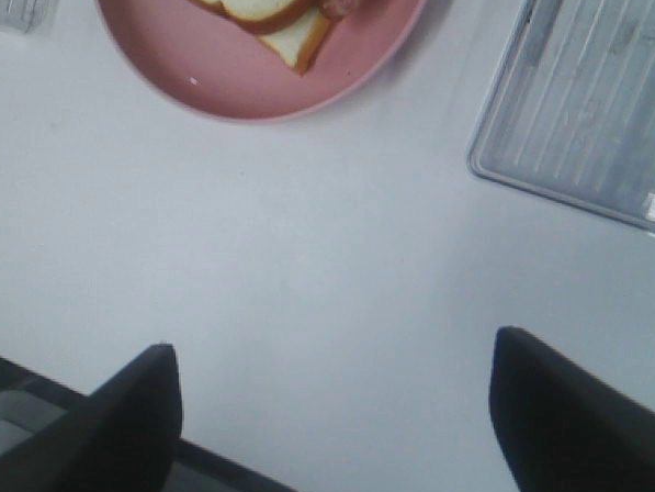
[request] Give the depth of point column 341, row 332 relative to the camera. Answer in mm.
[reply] Approx. 340 millimetres
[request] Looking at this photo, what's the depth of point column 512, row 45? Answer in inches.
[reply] Approx. 11.9 inches
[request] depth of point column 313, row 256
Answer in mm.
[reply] Approx. 340 millimetres
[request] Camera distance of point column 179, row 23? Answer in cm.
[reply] Approx. 33.9 centimetres
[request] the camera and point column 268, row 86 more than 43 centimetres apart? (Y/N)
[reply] N
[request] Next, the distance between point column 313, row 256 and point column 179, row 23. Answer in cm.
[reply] Approx. 16.7 centimetres
